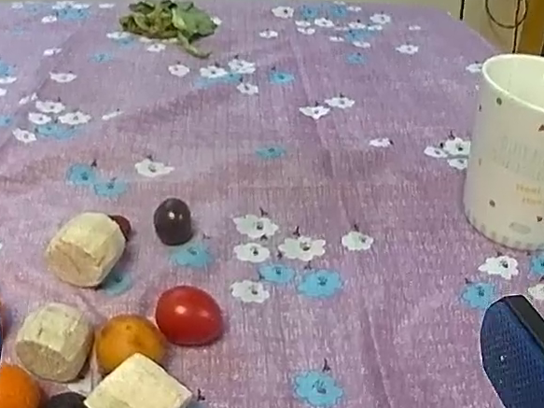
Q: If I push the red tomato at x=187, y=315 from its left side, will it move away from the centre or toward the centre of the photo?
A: toward the centre
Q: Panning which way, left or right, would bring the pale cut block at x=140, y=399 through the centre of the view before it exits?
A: left
